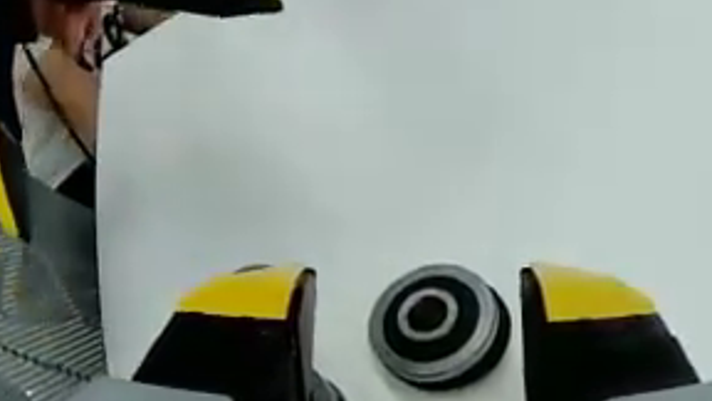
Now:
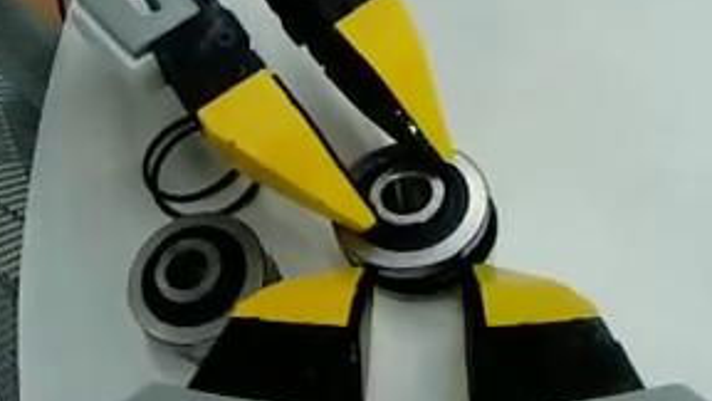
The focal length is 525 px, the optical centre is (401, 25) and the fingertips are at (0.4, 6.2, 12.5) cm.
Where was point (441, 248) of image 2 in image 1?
[461, 349]
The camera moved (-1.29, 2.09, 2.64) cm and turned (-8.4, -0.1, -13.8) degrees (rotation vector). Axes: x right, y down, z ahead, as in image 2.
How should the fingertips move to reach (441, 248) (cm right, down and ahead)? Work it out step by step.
Same point in image 1: (461, 349)
Lens distortion: too large to triangulate
Depth by eye ≈ 11.6 cm
Right of the camera ≈ 0.9 cm
Down from the camera ≈ 5.3 cm
From the fingertips = (right, down, depth) − fingertips = (0.9, 5.3, 11.6) − (0.4, 6.2, 12.5) = (0.5, -0.9, -0.9) cm
Between the fingers? yes
